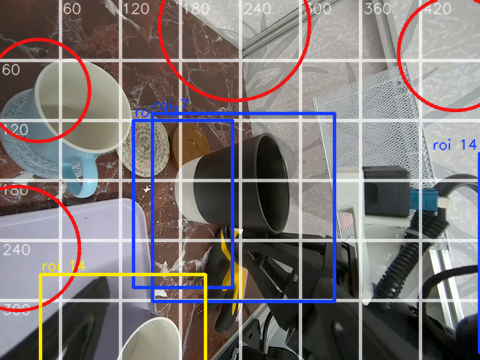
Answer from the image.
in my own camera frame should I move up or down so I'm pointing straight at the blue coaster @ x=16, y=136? up
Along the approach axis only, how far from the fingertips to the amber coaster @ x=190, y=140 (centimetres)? 36.2cm
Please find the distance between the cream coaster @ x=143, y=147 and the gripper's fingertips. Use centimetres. 29.9cm
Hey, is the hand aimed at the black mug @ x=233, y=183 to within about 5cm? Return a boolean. true
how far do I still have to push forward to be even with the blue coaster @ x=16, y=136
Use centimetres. 16.7cm
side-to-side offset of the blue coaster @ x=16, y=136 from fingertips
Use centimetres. left by 21.2cm
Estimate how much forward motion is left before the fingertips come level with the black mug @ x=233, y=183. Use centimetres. 9.9cm
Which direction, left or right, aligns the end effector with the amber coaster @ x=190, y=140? left
